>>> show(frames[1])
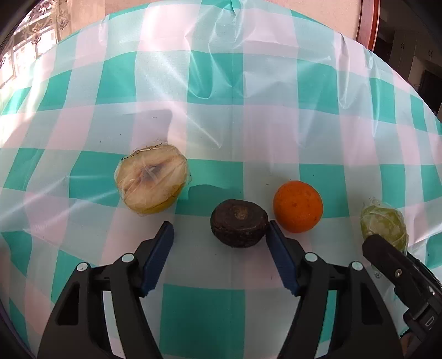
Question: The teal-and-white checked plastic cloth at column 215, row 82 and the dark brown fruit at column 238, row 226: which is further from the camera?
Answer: The teal-and-white checked plastic cloth.

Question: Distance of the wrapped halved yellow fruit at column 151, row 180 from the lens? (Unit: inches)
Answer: 5 inches.

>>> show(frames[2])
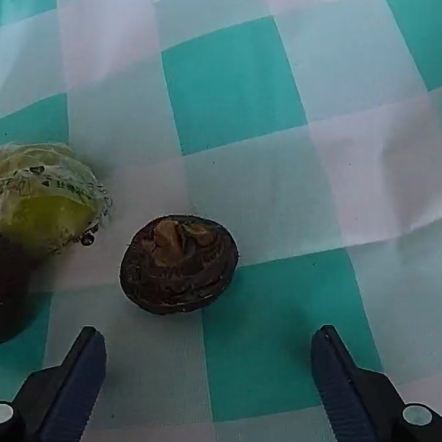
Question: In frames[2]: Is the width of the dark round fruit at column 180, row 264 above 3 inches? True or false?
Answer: False.

